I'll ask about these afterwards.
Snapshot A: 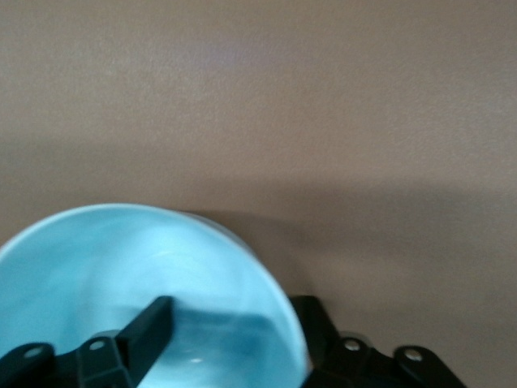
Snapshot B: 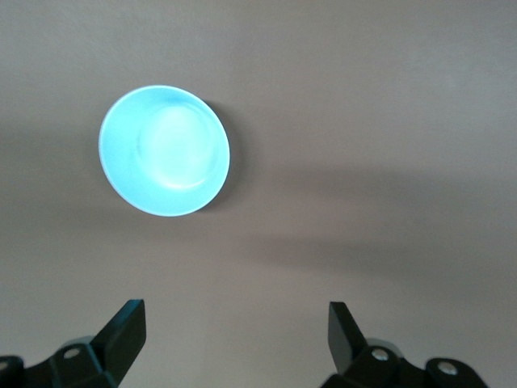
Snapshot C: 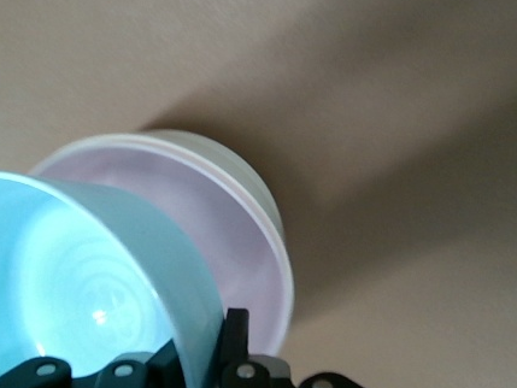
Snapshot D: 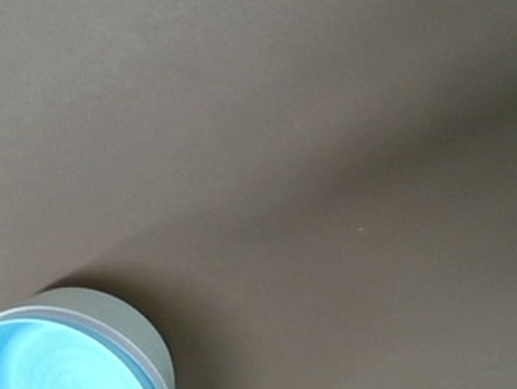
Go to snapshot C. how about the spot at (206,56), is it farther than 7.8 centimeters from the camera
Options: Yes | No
Yes

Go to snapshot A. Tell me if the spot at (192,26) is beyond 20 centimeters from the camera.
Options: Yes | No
No

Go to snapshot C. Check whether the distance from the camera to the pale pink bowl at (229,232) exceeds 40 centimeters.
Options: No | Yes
No

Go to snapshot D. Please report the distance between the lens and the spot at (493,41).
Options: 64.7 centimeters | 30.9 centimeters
30.9 centimeters

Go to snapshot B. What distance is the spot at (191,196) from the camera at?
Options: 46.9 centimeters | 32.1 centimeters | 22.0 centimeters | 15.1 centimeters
32.1 centimeters

